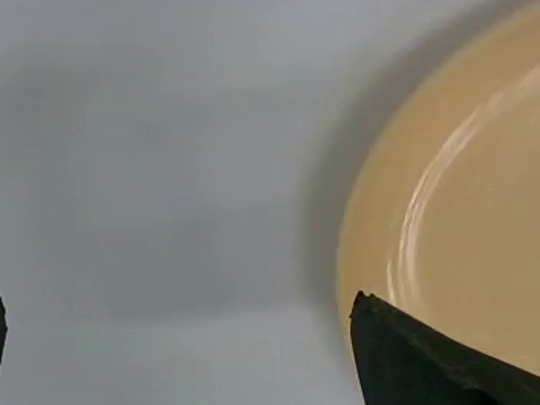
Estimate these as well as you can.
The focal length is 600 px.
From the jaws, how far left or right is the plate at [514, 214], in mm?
Looks like 119 mm right.
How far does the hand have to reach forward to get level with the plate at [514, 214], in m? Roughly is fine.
It's 0.06 m.
